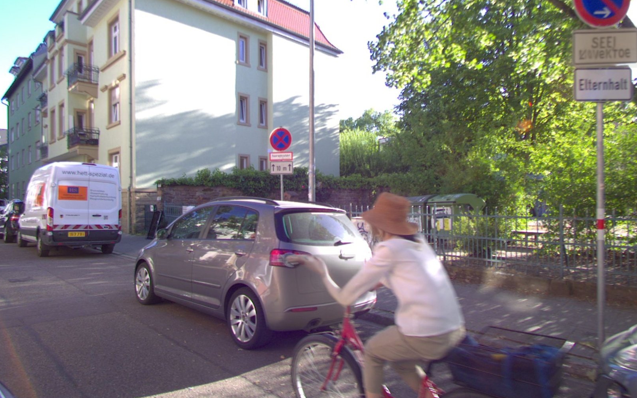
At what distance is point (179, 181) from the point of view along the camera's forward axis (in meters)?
16.0

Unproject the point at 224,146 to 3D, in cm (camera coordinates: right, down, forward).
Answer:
(-507, -276, 2115)

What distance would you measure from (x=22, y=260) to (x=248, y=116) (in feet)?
45.8

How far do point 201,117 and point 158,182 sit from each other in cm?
558

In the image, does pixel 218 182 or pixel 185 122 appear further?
pixel 185 122

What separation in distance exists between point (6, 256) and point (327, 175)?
46.6 feet

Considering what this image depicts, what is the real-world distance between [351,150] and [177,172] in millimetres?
13712

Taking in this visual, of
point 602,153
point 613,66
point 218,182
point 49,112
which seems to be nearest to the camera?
point 613,66

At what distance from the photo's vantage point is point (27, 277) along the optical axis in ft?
25.6

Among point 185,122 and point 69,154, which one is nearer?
point 185,122

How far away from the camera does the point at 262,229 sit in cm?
413

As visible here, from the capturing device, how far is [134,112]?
17.8 meters

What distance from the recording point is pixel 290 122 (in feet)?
78.7

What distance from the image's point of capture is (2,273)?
27.1 ft

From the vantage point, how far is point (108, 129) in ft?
66.6

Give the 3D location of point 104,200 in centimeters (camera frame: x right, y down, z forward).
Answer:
(-645, 3, 1182)

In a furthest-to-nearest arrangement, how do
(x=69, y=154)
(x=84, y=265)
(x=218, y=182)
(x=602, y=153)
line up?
(x=69, y=154), (x=218, y=182), (x=84, y=265), (x=602, y=153)

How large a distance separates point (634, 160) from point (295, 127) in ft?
61.4

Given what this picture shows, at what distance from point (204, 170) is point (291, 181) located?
4670mm

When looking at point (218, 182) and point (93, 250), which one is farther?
point (218, 182)

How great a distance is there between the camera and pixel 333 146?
2670 cm

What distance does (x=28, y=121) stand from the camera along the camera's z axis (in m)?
35.8

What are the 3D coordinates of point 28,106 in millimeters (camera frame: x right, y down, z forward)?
(-26611, -8246, 35763)
